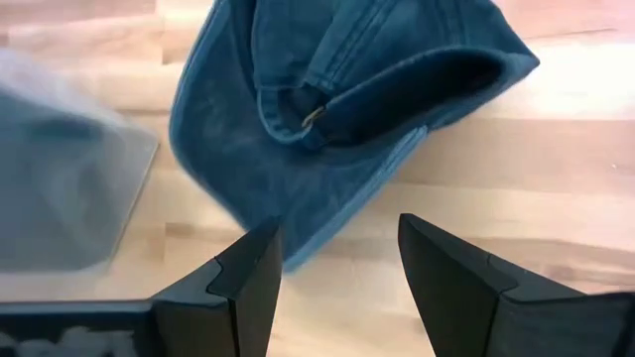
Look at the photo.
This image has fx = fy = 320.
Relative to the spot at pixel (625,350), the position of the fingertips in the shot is higher.
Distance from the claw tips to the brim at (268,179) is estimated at 0.13 meters.
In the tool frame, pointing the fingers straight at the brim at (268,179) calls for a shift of 0.05 meters left and 0.03 meters down.
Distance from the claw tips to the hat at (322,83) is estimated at 0.12 meters.
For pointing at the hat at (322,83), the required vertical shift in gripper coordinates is up.
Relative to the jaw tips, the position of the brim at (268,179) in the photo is higher.
